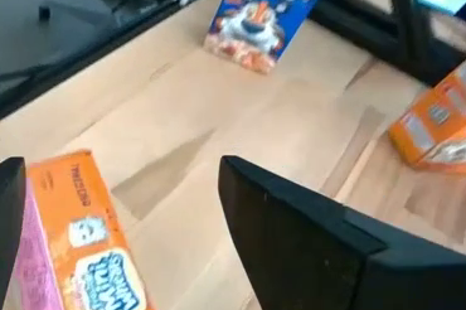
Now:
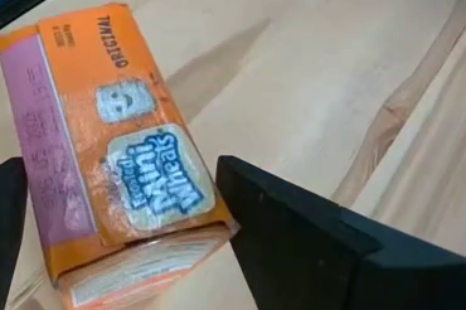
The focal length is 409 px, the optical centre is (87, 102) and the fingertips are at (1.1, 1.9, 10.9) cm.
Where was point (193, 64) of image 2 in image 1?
[146, 170]
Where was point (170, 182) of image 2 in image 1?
[117, 291]
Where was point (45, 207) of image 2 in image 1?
[33, 309]
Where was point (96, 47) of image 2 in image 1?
[69, 189]
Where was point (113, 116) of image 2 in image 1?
[80, 242]
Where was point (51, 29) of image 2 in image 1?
[37, 174]
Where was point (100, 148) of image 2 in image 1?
[70, 266]
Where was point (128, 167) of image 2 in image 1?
[89, 280]
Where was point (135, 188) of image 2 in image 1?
[93, 296]
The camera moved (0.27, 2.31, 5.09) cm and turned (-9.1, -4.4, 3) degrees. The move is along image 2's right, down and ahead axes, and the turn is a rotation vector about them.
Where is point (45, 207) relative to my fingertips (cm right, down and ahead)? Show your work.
In image 1: (33, 309)
Lens distortion: too large to triangulate
Depth ≈ 9.3 cm
Right of the camera = (x − centre x) × depth / focal length = (45 − 87) × 9.3 / 409 = -1.0 cm
Down from the camera = (y − centre y) × depth / focal length = (207 − 102) × 9.3 / 409 = 2.4 cm
From the fingertips = (right, down, depth) − fingertips = (-1.0, 2.4, 9.3) − (1.1, 1.9, 10.9) = (-2.1, 0.5, -1.6) cm
If I closed now, would that point be between the fingertips? maybe
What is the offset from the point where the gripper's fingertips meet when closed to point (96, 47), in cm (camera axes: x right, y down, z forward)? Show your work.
In image 1: (69, 189)
Lens distortion: small
Corrected for the turn = (69, 189) rotated by (9.1, 4.4, -3) degrees = (103, 123)
Disparity in y = 123 − 47 = 76 px
Pixels from centre = 123 − 102 = 21 px
Depth = (focal length × move down − pixels from centre × move ahead) / disparity = (409 × 2.31 − 21 × 5.09) / 76 = (944.79 − 106.89) / 76 = 837.9 / 76 = 11.0 cm
Right of the camera = (x − centre x) × depth / focal length = (96 − 87) × 11.0 / 409 = 0.2 cm
Down from the camera = (y − centre y) × depth / focal length = (47 − 102) × 11.0 / 409 = -1.5 cm
From the fingertips = (right, down, depth) − fingertips = (0.2, -1.5, 11.0) − (1.1, 1.9, 10.9) = (-0.9, -3.4, 0.1) cm
If I closed now, would that point be between the fingertips? no
